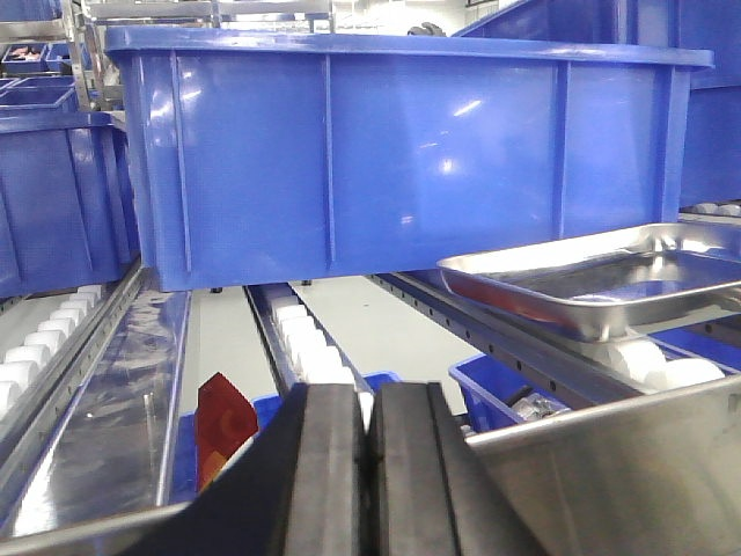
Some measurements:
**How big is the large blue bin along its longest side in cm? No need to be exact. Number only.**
47

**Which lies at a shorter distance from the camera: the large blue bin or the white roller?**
white roller

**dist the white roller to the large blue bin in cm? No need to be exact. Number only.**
24

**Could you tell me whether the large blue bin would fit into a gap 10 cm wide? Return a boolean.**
false

